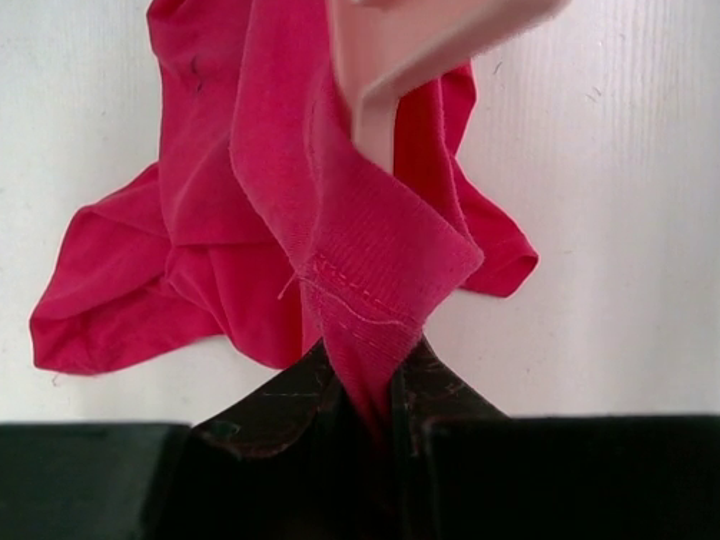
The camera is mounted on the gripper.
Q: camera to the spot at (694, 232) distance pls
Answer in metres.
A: Somewhere near 0.296m.
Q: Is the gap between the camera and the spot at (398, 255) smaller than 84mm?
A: No.
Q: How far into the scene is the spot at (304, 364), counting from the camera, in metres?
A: I'd say 0.106m.
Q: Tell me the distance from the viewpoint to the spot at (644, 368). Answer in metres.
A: I'd say 0.312m.
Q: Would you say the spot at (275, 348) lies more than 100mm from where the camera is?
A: Yes.
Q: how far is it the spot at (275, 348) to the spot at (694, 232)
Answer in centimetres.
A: Close to 24.3cm.
